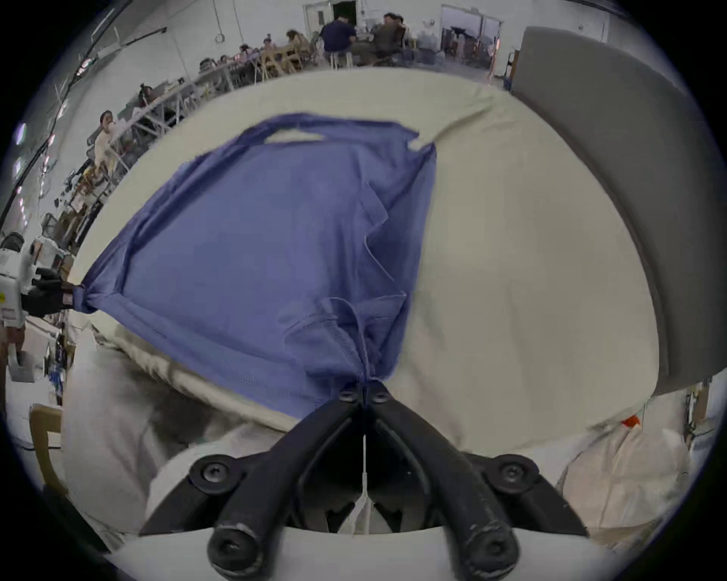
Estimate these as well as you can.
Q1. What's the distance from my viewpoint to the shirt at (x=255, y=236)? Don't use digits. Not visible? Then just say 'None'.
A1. twenty centimetres

